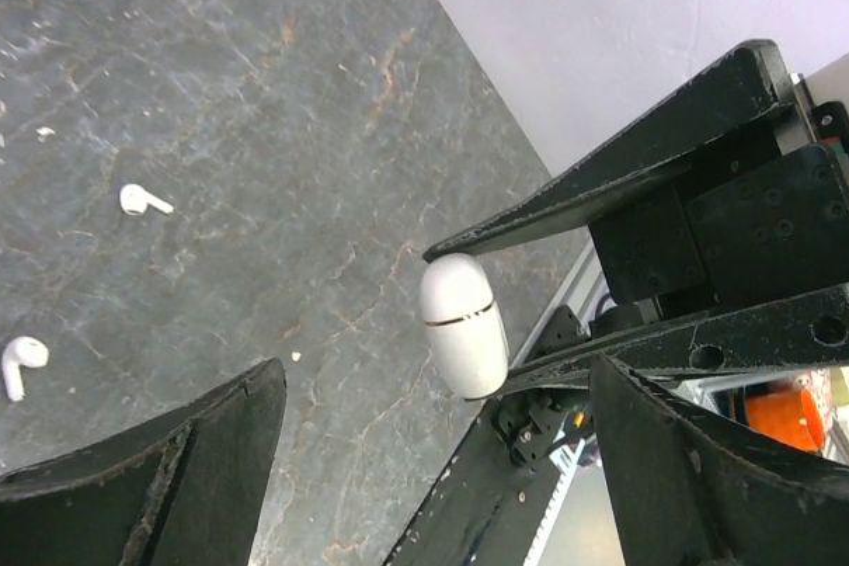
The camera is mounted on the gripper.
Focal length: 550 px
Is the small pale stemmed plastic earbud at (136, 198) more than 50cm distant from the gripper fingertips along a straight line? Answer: No.
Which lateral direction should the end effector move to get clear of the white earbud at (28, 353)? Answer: Right.
